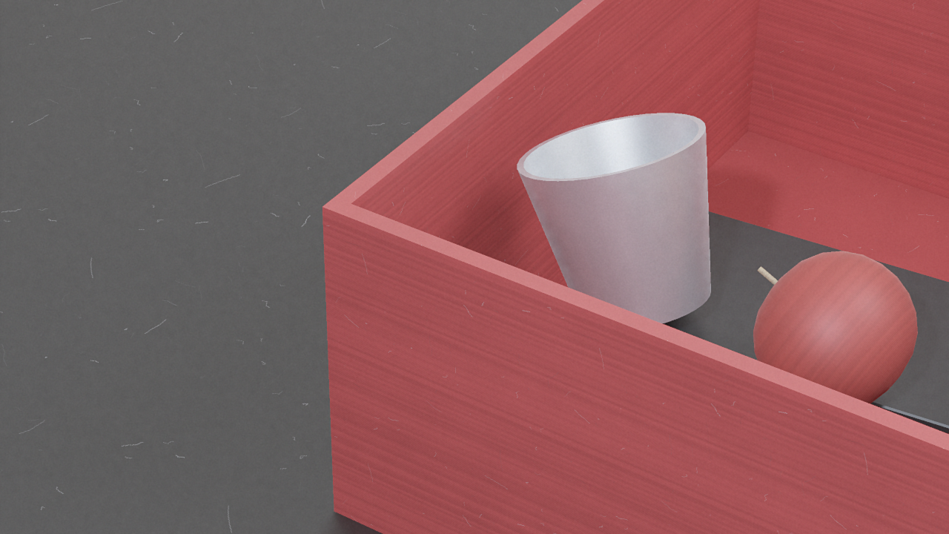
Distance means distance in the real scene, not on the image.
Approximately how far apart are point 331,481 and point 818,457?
285mm

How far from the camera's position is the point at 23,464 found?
1.098 m

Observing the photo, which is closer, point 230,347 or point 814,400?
point 814,400

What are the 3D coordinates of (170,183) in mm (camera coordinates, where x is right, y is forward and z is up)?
(-169, 1292, 46)

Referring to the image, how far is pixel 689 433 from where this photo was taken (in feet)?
3.016

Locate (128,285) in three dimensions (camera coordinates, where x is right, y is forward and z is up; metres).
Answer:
(-0.181, 1.215, -0.009)

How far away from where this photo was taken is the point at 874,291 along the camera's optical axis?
977 millimetres

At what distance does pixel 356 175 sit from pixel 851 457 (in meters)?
0.486

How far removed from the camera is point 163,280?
121.8 centimetres

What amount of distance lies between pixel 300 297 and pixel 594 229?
9.74 inches

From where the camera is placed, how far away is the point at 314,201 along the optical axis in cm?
127.9

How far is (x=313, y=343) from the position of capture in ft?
3.857

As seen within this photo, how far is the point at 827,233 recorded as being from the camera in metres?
1.252

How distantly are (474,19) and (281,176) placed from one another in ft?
0.676

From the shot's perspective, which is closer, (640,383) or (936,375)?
(640,383)

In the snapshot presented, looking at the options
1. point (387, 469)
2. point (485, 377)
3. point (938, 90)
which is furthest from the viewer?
point (938, 90)

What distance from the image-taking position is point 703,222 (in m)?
1.026
